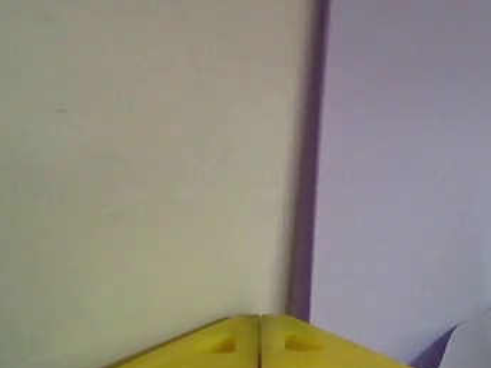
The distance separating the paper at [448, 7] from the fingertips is 0.08 metres.
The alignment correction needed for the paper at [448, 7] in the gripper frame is 0.04 metres to the right and 0.04 metres up.
